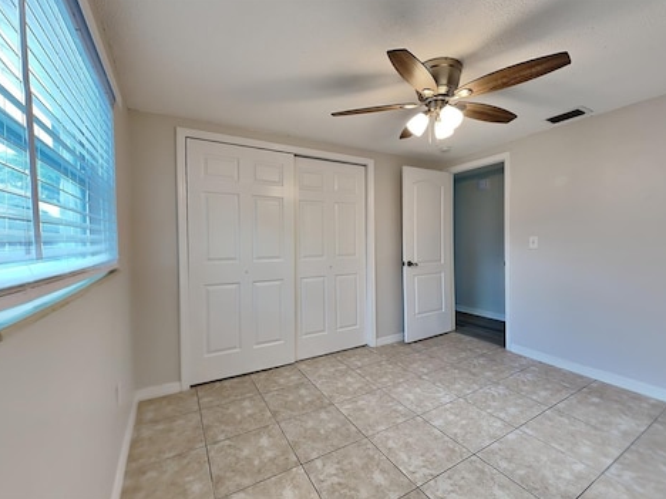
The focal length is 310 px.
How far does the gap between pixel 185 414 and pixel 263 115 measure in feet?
7.18

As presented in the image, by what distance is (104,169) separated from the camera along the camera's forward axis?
1.59 meters

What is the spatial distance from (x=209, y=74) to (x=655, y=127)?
9.79 feet

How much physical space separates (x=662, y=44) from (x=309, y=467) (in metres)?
2.80

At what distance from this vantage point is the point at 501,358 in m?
2.86

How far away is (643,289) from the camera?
2164 millimetres

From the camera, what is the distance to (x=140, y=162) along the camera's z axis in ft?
7.66

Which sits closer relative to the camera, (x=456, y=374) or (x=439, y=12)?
(x=439, y=12)

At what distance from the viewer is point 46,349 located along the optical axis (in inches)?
30.8

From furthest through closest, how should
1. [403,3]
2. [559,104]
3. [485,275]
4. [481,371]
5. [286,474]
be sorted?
1. [485,275]
2. [481,371]
3. [559,104]
4. [286,474]
5. [403,3]

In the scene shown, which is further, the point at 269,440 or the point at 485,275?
the point at 485,275

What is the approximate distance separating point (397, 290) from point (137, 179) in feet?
8.63

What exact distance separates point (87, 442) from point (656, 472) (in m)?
2.47

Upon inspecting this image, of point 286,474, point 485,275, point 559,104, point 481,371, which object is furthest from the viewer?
point 485,275

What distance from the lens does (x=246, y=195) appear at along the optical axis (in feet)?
8.73

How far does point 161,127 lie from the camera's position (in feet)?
7.85

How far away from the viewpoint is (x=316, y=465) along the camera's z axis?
1.59m

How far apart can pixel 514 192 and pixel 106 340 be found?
3336 mm

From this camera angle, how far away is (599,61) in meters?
1.66

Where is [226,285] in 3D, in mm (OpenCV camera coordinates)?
(-879, 297, 2634)

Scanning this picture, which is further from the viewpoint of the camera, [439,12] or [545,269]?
[545,269]

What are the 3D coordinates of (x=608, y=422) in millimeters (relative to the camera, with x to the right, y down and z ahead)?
(1697, 1066, 1842)

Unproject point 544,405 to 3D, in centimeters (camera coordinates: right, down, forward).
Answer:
(144, 106, 205)
